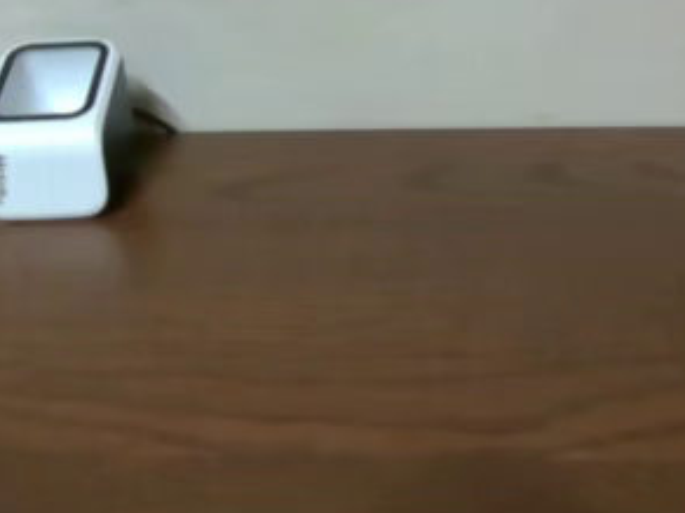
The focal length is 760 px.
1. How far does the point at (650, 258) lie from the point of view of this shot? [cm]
44.3
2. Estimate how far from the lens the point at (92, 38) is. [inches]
23.2
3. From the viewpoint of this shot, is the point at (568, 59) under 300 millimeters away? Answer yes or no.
No
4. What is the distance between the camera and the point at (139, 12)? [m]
0.577
